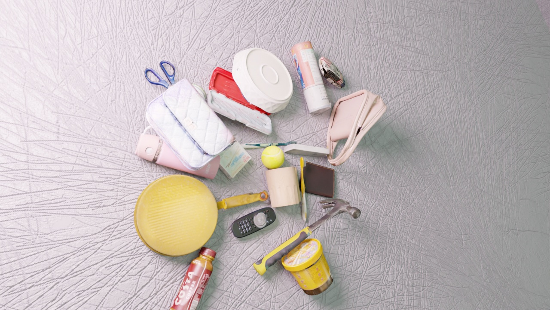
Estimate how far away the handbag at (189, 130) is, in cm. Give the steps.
Edges: (162, 93), (216, 157)
Real size parallel to the image plane: about 19.4 cm
Apparent size = sqrt((216 - 162)^2 + (157 - 93)^2) = 84 px
Focal length: about 390 px
Depth = focal length * real size / apparent size = 390 * 19.4 / 84 = 90.1 cm
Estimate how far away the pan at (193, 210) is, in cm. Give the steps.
Edges: (134, 225), (267, 194)
Real size parallel to the image plane: about 34.5 cm
Apparent size = sqrt((267 - 134)^2 + (225 - 194)^2) = 137 px
Depth = focal length * real size / apparent size = 390 * 34.5 / 137 = 98.2 cm
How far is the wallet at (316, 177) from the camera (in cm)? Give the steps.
Edges: (304, 162), (332, 197)
Real size parallel to the image plane: about 13.8 cm
Apparent size = sqrt((332 - 304)^2 + (197 - 162)^2) = 45 px
Depth = focal length * real size / apparent size = 390 * 13.8 / 45 = 119.6 cm
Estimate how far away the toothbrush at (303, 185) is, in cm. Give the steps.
Edges: (301, 157), (304, 221)
Real size parallel to the image plane: about 18.9 cm
Apparent size = sqrt((304 - 301)^2 + (221 - 157)^2) = 64 px
Depth = focal length * real size / apparent size = 390 * 18.9 / 64 = 115.2 cm
